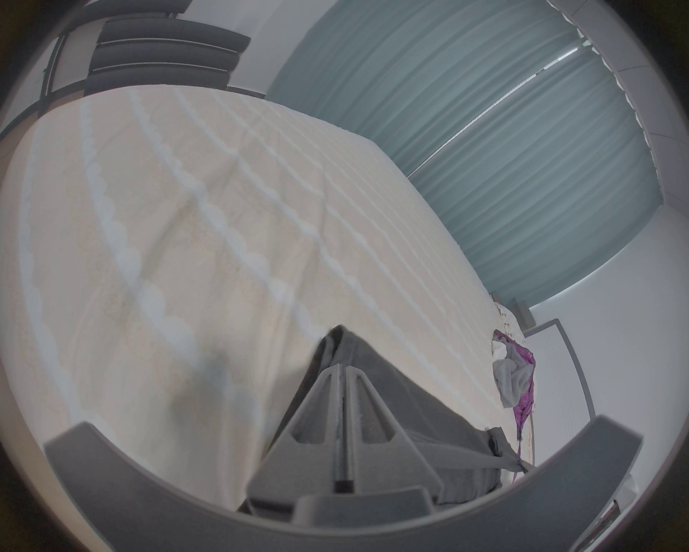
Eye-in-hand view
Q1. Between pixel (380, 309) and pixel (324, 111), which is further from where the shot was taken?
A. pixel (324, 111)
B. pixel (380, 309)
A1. A.

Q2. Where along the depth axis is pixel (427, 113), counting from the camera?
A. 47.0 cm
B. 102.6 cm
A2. B.

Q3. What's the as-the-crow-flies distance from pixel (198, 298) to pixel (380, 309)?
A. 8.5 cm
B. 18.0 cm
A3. B.

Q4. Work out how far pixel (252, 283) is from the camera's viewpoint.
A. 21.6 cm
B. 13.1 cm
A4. B.

